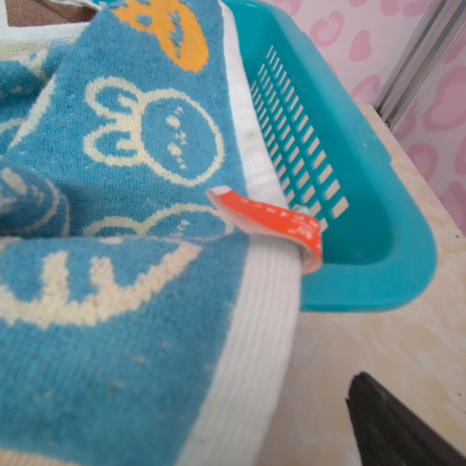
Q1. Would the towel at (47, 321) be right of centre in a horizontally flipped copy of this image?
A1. Yes

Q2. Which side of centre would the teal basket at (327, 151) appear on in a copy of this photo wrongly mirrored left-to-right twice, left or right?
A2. Right

